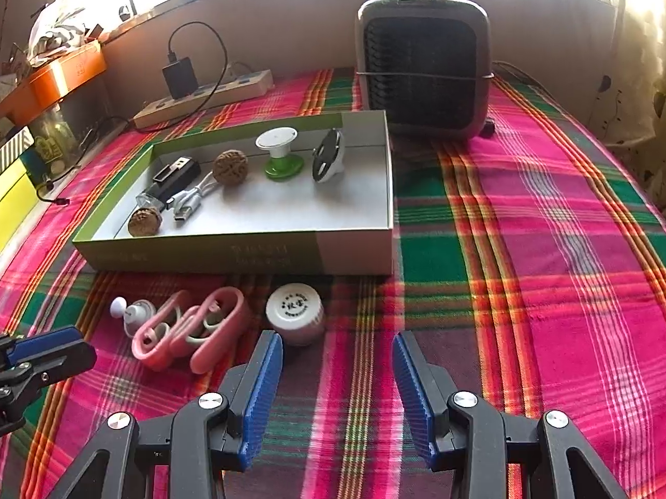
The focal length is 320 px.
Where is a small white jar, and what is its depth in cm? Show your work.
Pixel: (295, 313)
Edge pixels: (277, 288), (318, 337)
Span in the image = √((318 - 277)² + (337 - 288)²) = 64 px
Actual span ≈ 3.1 cm
Depth = focal length × actual span / span in the image = 320 × 3.1 / 64 = 15.5 cm
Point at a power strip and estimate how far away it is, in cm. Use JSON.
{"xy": [200, 94], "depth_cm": 43.1}
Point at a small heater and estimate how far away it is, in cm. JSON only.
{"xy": [422, 67], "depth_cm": 21.7}
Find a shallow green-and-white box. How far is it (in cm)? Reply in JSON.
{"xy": [233, 256], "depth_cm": 17.4}
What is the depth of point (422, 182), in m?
0.23
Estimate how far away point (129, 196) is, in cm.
25.2
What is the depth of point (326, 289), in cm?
17.3
